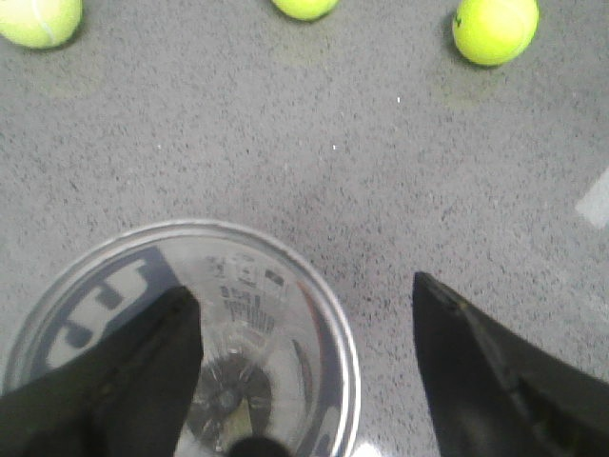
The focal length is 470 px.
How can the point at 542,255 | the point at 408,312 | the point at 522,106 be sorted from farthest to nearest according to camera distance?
the point at 522,106
the point at 542,255
the point at 408,312

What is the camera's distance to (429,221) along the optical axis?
351 millimetres

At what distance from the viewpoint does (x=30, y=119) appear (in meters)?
0.354

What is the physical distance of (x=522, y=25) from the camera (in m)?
0.371

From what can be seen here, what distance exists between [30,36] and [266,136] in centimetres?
18.4

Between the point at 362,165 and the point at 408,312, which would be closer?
the point at 408,312

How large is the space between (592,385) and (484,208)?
1.003 ft

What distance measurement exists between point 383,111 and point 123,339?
331 mm

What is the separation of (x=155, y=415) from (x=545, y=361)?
0.235 feet

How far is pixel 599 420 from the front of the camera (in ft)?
0.201

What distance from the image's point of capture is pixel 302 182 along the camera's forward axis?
0.354 m

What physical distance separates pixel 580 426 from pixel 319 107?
34.1cm

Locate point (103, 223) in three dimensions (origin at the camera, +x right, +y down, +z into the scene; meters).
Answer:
(-0.141, 0.011, 0.327)

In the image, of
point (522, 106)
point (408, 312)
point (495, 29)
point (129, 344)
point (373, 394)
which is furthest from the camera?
point (522, 106)

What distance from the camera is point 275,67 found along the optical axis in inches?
15.55

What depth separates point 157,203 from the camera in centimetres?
33.7

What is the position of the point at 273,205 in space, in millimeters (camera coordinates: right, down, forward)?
(-24, -2, 345)

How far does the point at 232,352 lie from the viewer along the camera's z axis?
0.300 meters

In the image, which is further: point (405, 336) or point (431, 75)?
point (431, 75)

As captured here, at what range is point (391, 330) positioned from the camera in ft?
1.035

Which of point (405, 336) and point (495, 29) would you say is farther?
point (495, 29)

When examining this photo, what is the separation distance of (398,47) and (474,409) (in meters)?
0.378

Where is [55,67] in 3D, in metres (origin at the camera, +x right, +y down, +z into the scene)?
(-0.198, -0.111, 0.374)
